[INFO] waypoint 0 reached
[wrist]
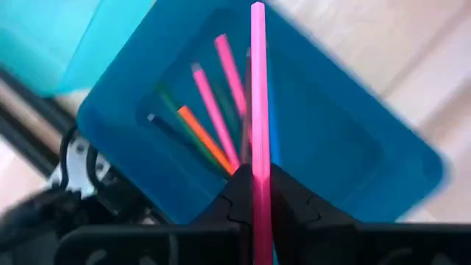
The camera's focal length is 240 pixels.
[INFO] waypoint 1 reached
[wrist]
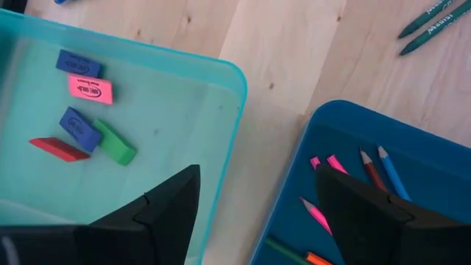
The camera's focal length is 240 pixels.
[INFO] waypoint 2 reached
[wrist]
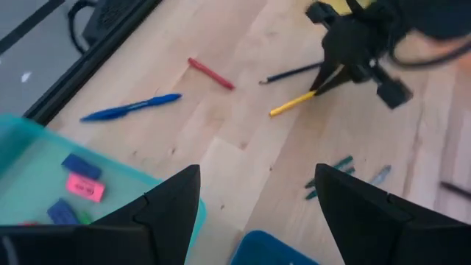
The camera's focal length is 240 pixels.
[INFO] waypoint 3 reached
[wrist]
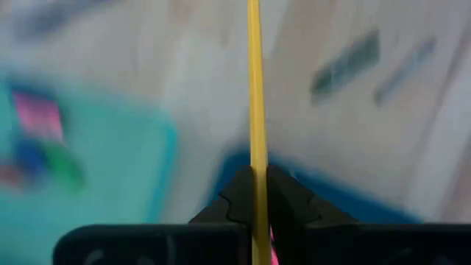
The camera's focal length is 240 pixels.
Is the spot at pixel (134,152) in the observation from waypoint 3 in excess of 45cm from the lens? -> No
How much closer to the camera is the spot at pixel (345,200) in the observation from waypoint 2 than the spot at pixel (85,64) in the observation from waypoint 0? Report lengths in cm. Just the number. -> 14.1
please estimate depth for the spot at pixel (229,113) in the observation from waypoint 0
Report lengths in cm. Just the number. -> 25.7
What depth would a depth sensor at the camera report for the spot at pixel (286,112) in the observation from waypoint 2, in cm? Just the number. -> 37.3
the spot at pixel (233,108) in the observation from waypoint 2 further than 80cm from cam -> No
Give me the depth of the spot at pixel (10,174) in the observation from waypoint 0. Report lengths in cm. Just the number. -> 31.0
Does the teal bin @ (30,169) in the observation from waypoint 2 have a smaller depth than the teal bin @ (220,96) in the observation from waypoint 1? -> No
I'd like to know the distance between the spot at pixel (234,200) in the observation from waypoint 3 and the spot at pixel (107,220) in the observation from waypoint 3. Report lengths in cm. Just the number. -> 24.5
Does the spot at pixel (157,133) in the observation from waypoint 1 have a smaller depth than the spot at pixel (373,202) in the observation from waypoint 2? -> No
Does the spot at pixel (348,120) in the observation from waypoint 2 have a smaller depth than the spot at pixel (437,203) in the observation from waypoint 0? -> No
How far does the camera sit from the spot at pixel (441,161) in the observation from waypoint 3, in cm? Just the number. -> 25.7
